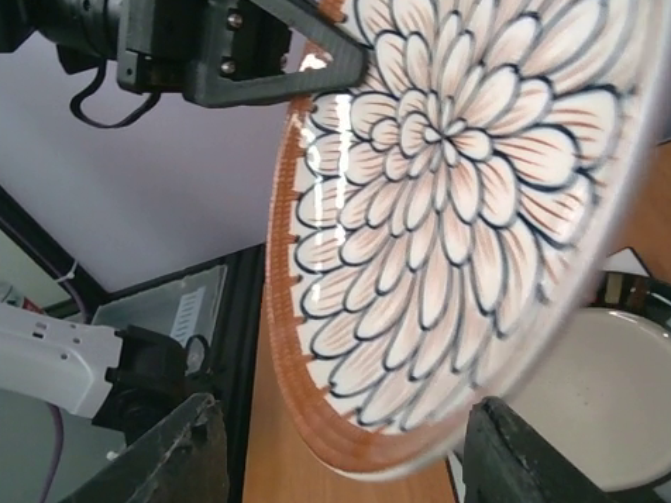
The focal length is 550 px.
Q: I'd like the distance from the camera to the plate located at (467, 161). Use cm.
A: Roughly 16.7 cm from the viewpoint.
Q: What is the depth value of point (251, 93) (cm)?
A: Roughly 24.9 cm from the viewpoint.
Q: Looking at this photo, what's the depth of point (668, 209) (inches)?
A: 21.3 in, roughly.
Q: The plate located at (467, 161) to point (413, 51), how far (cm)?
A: Straight line: 6.4 cm.
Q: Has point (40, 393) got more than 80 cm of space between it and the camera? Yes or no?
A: no
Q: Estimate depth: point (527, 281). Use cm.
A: 12.9 cm.
